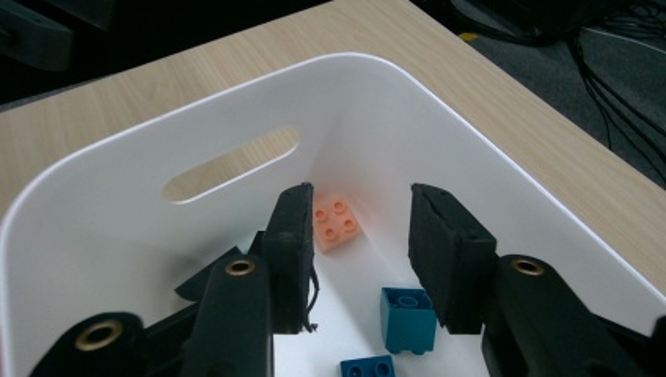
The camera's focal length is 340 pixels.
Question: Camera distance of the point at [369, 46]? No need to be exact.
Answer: ~42 cm

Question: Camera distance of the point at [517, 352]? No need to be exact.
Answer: ~6 cm

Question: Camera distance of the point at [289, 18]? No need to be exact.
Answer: ~45 cm

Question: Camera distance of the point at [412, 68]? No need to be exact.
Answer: ~40 cm

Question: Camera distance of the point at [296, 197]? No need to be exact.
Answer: ~9 cm

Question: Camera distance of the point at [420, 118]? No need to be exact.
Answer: ~17 cm

